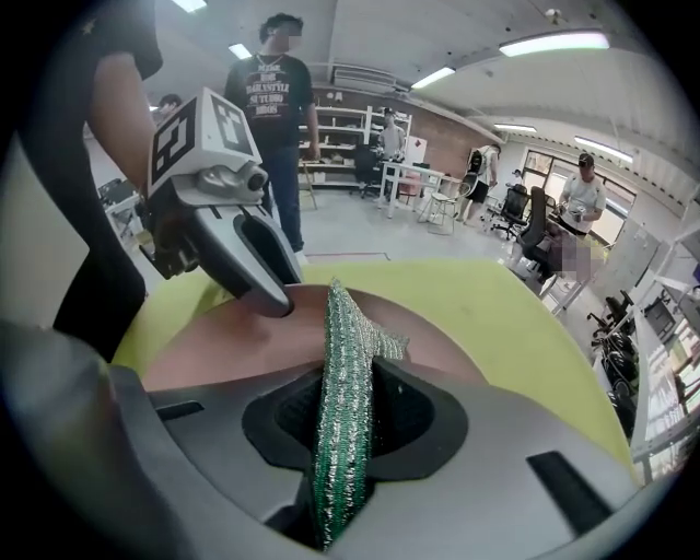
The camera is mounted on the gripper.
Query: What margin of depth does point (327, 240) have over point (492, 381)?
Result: Point (327, 240) sits 1.76 m further back.
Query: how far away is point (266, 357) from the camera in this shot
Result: 0.13 m from the camera.
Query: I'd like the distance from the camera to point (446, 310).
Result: Estimated at 0.19 m.
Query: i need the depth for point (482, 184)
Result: That's 2.21 m.
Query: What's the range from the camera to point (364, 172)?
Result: 3.40 m.
